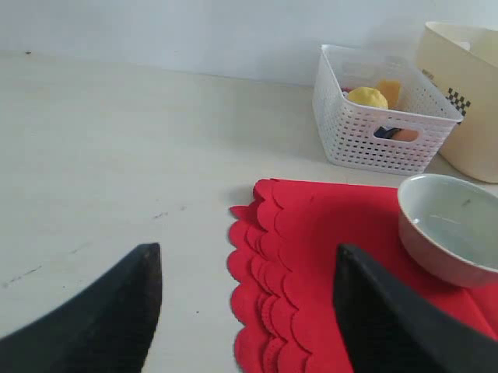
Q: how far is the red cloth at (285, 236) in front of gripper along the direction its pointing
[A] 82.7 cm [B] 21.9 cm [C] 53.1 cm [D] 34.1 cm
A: [B]
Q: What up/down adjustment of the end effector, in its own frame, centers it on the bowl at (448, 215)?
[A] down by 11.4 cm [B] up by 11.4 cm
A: [A]
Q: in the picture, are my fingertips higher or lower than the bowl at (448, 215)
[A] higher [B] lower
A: [B]
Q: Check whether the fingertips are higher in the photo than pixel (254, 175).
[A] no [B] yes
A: [A]
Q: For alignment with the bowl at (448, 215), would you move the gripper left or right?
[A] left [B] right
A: [B]
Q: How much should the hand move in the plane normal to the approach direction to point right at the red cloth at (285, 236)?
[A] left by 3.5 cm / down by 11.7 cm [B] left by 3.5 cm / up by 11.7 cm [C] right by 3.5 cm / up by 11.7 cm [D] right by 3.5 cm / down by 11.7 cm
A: [D]
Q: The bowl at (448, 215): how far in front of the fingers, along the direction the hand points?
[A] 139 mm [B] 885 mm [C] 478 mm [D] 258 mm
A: [D]
